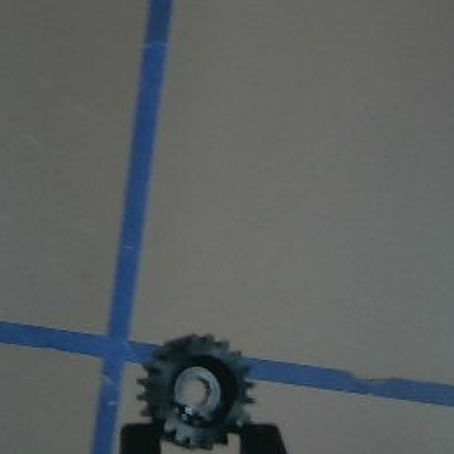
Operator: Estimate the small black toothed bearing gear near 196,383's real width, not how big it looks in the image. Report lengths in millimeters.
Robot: 20mm
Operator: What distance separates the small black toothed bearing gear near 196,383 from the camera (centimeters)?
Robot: 16.3cm
